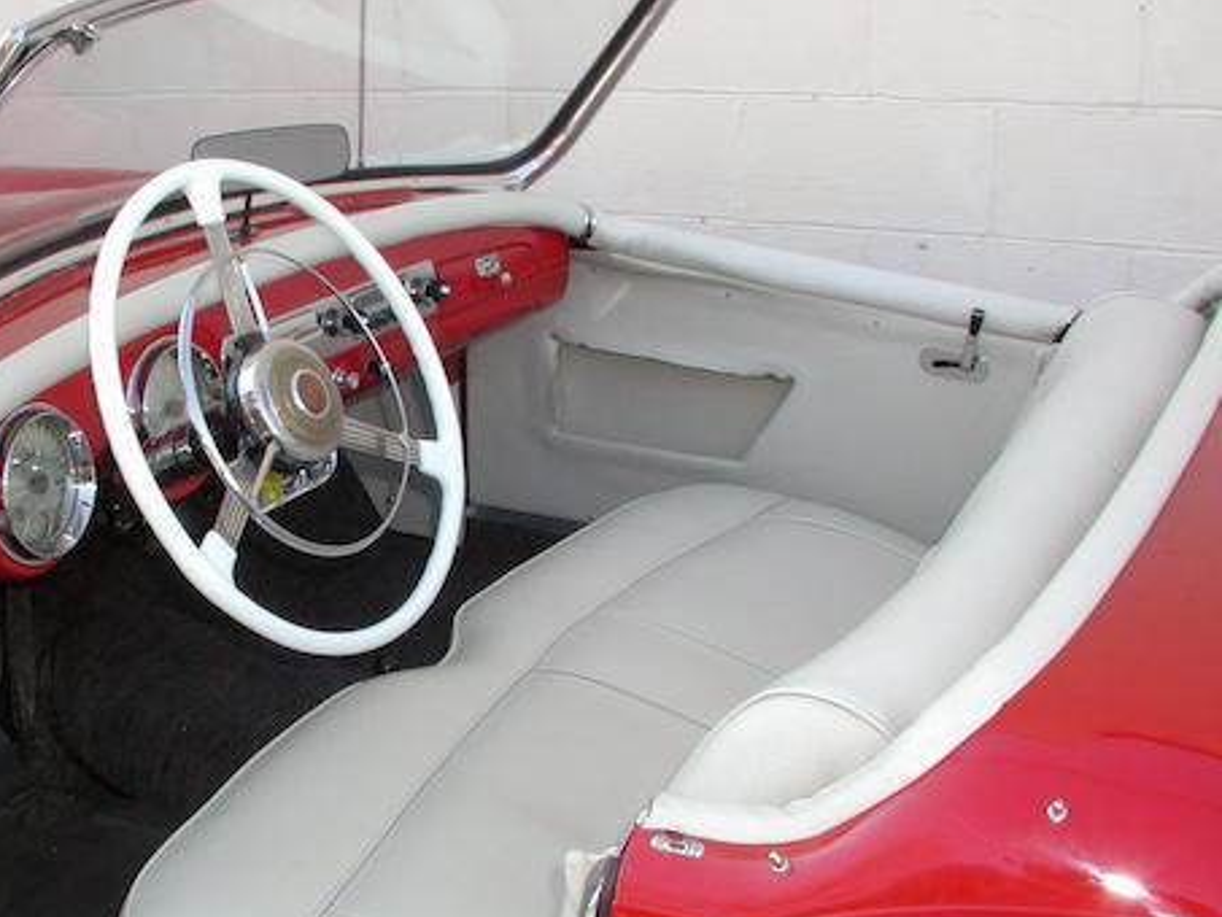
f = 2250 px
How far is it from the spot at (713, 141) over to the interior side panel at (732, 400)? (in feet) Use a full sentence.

Going straight from the spot at (713, 141) to the interior side panel at (732, 400) covers 3.5 feet.

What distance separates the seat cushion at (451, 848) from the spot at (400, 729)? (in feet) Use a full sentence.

A straight line from the seat cushion at (451, 848) to the spot at (400, 729) would be 0.7 feet long.

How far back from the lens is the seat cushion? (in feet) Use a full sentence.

Along the camera's viewing axis, the seat cushion is 6.9 feet out.

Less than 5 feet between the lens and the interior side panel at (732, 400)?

No

